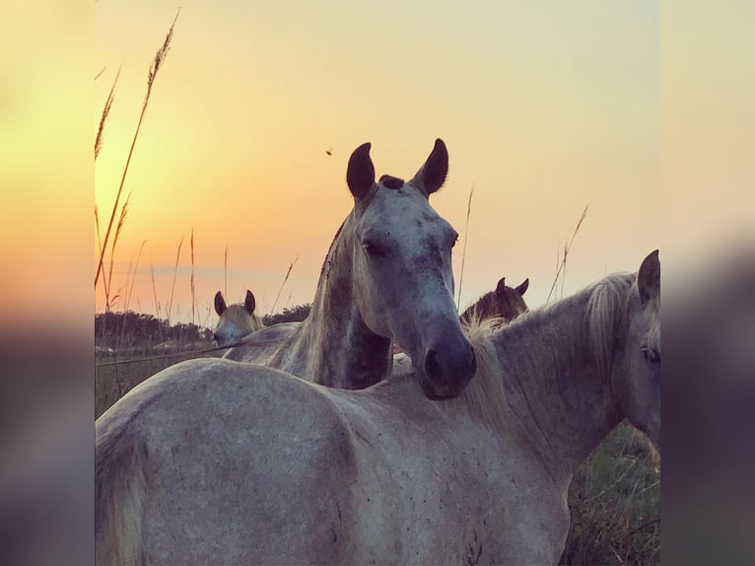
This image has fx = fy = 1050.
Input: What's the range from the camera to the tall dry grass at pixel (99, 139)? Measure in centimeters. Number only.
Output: 262.4
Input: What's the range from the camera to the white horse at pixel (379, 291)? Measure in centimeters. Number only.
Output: 274.3
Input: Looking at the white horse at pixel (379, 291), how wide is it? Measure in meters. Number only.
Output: 0.447
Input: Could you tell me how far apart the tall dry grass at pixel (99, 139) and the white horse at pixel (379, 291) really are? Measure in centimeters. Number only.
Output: 81.1
